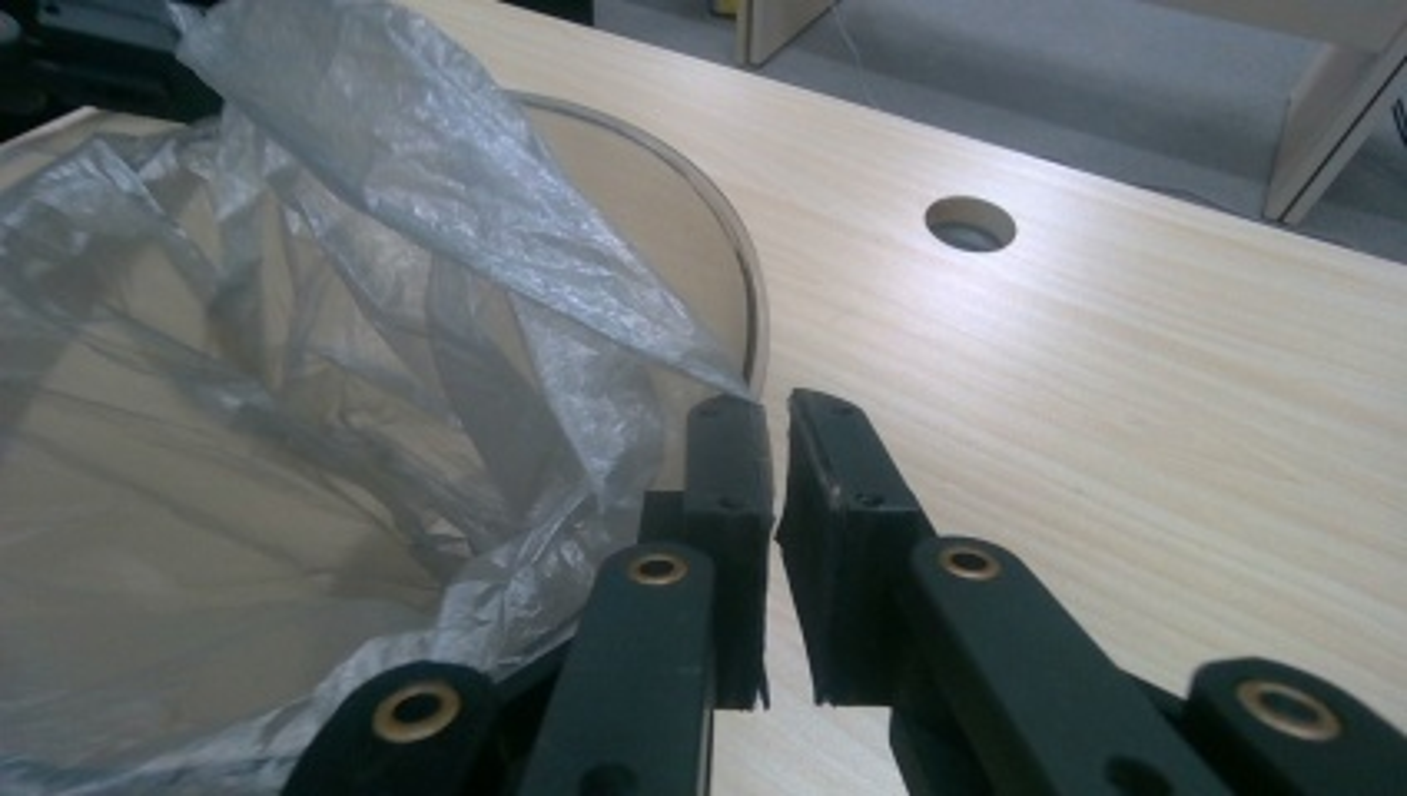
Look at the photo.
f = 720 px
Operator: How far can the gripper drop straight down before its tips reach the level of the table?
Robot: 6.4 inches
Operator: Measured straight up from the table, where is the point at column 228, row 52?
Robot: 6.9 inches
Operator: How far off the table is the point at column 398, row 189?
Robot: 6.0 inches
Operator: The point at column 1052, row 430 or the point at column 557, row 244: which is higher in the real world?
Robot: The point at column 557, row 244
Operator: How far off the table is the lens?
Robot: 10.0 inches
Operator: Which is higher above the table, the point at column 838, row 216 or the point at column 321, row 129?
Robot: The point at column 321, row 129
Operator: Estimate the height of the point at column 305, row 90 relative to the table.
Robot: 6.6 inches
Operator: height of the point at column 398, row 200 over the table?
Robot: 5.9 inches
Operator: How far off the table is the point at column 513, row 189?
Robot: 6.0 inches
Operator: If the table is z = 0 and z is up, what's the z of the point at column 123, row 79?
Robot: 6.8 inches
